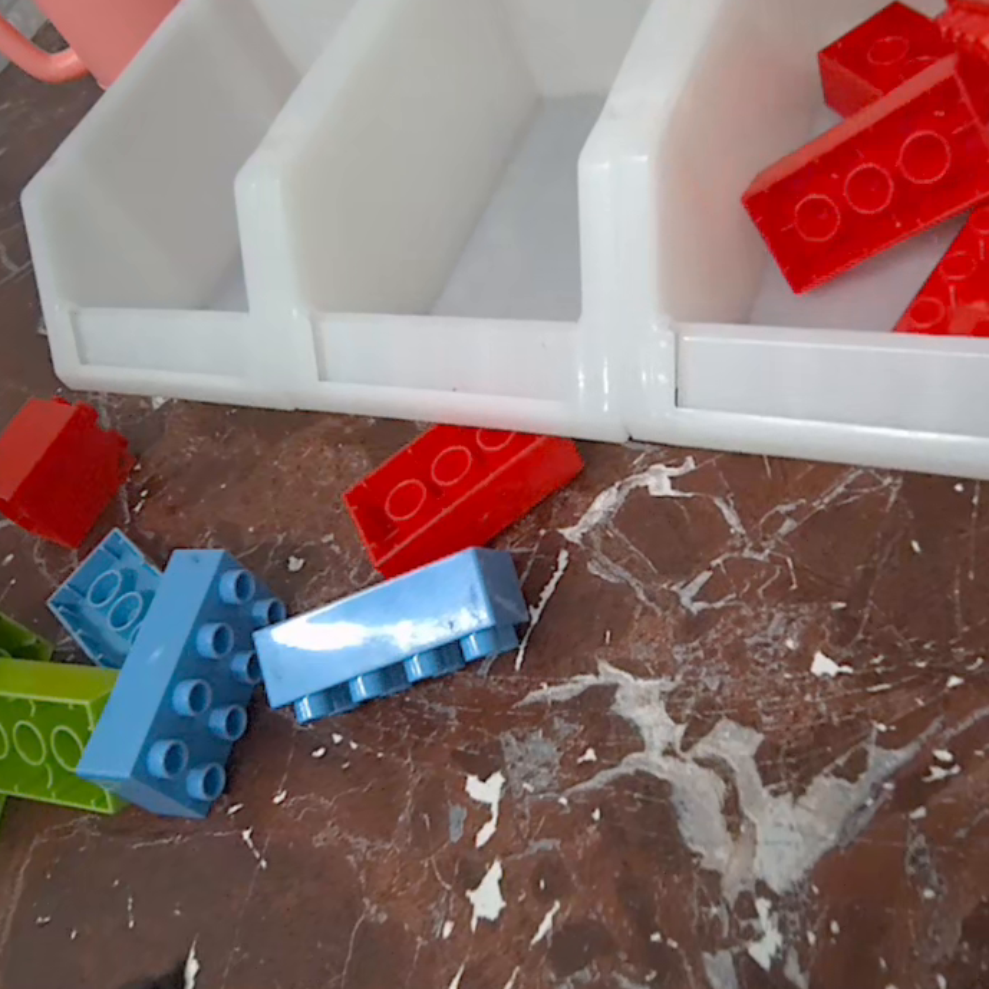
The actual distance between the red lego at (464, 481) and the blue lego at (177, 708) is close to 3.7 in.
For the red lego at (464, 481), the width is 1.5 in.
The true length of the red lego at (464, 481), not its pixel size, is 2.3 in.
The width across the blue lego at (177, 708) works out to 1.4 in.
